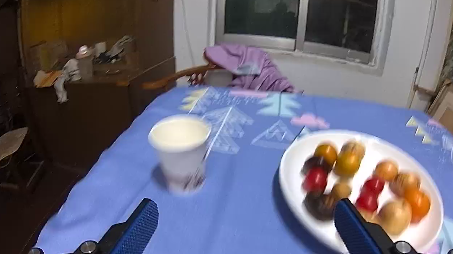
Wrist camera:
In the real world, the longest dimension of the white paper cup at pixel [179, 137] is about 10 centimetres.
